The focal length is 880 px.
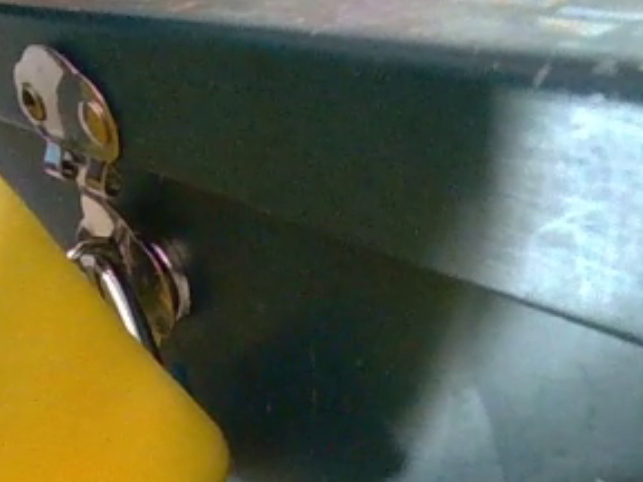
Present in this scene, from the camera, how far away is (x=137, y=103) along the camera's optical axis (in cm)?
8.3

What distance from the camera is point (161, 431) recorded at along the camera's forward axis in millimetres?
83

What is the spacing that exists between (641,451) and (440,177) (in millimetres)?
22

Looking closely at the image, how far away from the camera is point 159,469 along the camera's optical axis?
0.08 metres

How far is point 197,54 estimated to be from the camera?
72mm

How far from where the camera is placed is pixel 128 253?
104 mm

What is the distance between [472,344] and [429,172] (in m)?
0.02

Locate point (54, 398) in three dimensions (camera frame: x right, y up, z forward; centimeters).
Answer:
(-2.3, -1.3, 7.3)

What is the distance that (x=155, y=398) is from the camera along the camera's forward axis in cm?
8.3

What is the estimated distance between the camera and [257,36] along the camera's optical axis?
6.5 centimetres

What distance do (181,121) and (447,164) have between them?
31mm

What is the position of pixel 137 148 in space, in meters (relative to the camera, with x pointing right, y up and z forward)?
(-0.018, 0.009, 0.087)

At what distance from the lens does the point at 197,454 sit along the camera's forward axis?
0.09 m

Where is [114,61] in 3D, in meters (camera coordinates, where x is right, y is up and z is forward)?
(-0.019, 0.017, 0.083)

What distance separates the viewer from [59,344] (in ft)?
0.24
